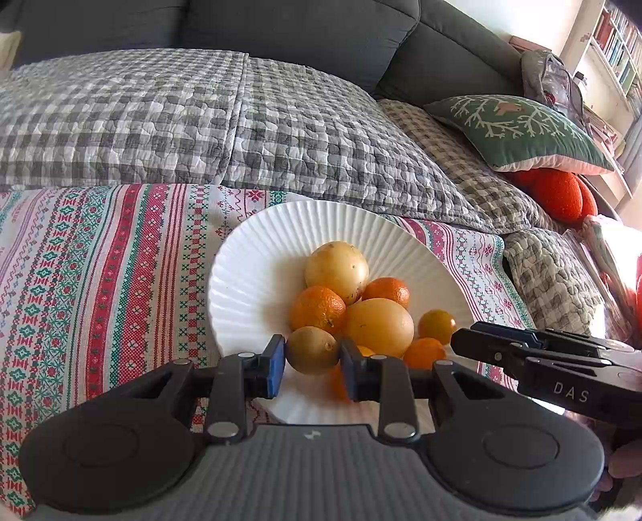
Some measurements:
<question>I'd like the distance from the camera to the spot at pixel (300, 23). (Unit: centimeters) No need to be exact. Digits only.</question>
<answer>54</answer>
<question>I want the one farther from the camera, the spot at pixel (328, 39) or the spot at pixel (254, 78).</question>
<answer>spot at pixel (328, 39)</answer>
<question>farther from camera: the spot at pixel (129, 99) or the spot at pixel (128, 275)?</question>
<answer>spot at pixel (129, 99)</answer>
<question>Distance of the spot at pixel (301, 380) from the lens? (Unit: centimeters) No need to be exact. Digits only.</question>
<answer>17</answer>
